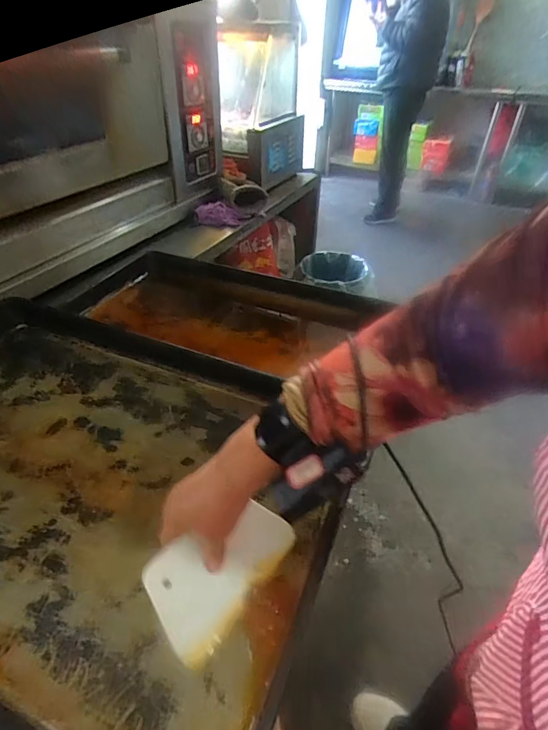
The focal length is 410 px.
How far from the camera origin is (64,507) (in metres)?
0.470

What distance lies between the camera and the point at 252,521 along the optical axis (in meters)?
0.421

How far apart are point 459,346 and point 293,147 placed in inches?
65.80

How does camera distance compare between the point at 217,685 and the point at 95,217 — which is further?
the point at 95,217

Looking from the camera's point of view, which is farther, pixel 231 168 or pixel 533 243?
pixel 231 168

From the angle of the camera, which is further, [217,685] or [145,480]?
[145,480]

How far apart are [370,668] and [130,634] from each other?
859 millimetres

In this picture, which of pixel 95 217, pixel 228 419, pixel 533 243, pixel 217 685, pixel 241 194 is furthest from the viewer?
pixel 241 194

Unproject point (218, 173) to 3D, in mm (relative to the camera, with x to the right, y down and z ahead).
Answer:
(-177, -611, 1306)

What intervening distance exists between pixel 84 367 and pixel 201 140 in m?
0.834

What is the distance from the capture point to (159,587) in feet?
1.234

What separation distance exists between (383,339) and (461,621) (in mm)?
1104

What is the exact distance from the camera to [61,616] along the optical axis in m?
0.397

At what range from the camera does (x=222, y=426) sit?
21.14 inches

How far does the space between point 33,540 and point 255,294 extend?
1.921 feet

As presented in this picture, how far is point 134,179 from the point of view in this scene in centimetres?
105.1

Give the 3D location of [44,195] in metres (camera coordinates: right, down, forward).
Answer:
(-0.513, -0.379, 0.916)

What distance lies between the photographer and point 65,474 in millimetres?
498

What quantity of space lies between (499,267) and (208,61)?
3.513 feet

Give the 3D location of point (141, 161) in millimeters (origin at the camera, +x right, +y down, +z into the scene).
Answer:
(-360, -553, 1112)

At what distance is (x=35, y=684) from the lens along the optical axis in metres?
0.359

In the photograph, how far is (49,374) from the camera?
1.995ft

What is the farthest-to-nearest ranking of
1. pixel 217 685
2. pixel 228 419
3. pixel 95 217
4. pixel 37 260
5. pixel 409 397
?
pixel 95 217, pixel 37 260, pixel 228 419, pixel 217 685, pixel 409 397
